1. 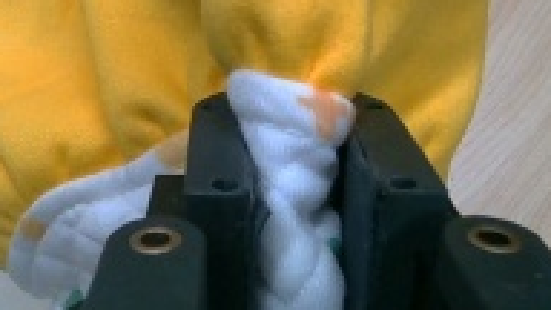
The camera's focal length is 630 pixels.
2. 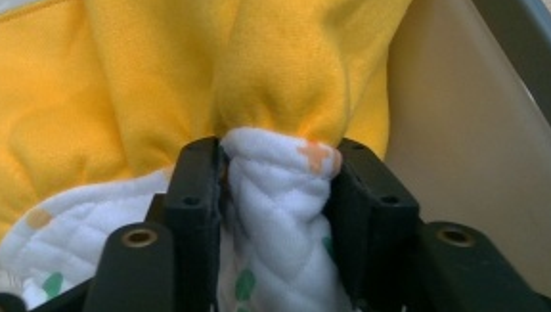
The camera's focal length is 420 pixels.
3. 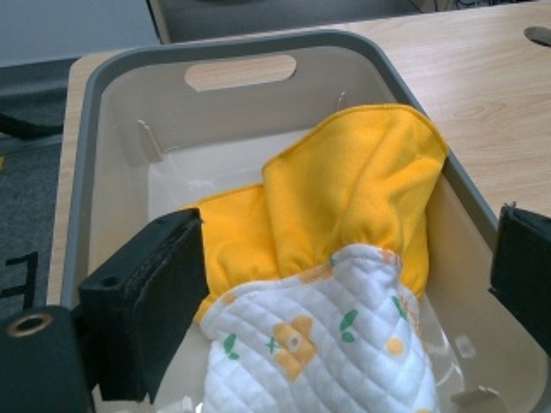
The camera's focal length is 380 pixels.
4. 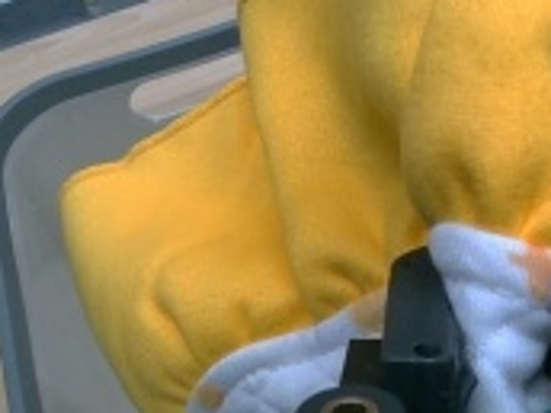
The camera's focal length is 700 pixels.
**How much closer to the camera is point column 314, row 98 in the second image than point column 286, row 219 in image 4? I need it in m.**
0.048m

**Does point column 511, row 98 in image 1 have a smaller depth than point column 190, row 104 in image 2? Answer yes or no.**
no

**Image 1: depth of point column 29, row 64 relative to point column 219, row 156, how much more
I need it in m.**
0.061m

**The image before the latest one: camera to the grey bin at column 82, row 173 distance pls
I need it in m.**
0.194m

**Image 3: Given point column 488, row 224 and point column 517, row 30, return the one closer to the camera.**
point column 488, row 224

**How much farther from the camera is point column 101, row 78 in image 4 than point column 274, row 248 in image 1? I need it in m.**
0.224m

